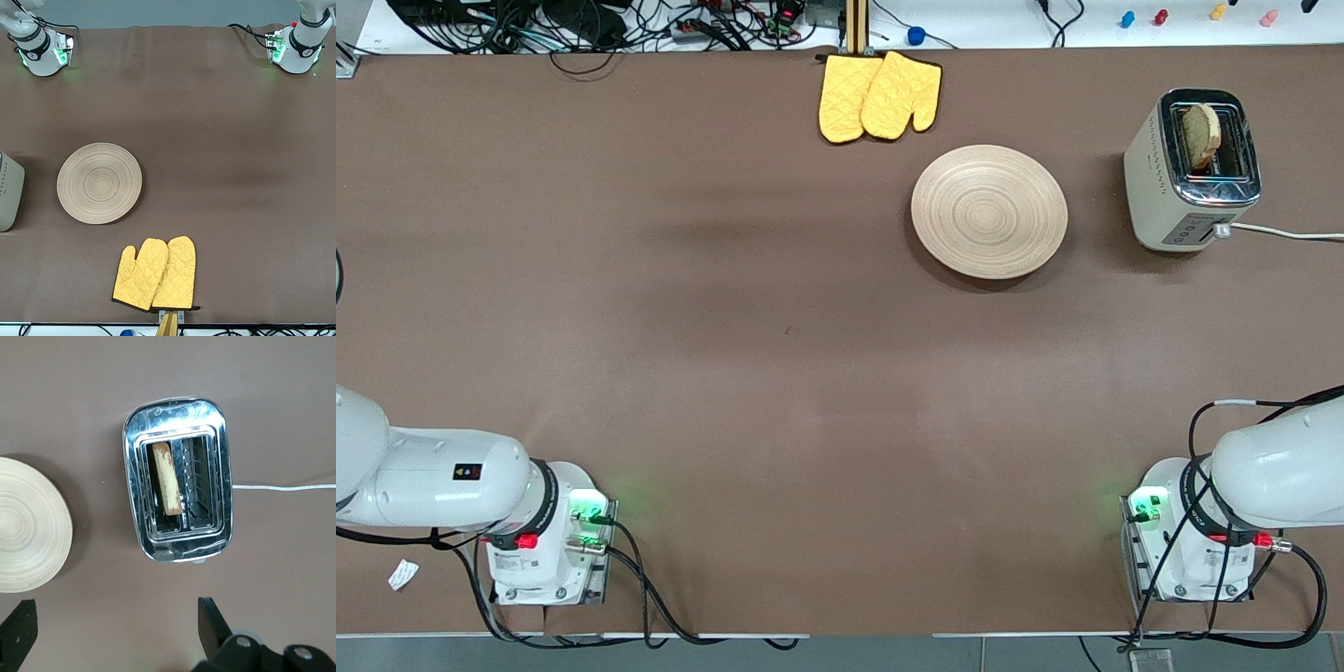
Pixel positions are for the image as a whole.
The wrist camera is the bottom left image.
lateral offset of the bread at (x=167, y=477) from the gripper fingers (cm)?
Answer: 5.5 cm to the right or so.
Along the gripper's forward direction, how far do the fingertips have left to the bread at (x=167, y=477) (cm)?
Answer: 21.1 cm ahead.
